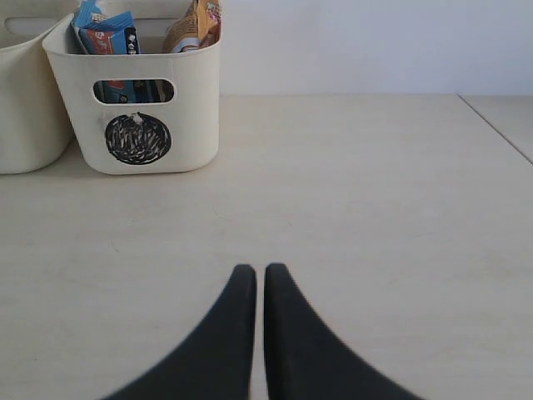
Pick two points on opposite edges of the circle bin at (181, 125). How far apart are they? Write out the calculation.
True size: about 15.8 cm
Opposite edges: (62, 94), (218, 96)
Apparent size = sqrt((218 - 62)^2 + (96 - 94)^2) = 156 px
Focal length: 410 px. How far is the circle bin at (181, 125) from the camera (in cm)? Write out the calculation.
Distance from the camera = focal length * true size / apparent size = 410 * 15.8 / 156 = 41.5 cm
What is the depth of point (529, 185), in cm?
47.6
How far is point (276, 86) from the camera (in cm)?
66.0
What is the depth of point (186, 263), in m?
0.369
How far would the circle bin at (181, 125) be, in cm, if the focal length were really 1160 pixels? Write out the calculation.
Distance from the camera = focal length * true size / apparent size = 1160 * 15.8 / 156 = 117.5 cm
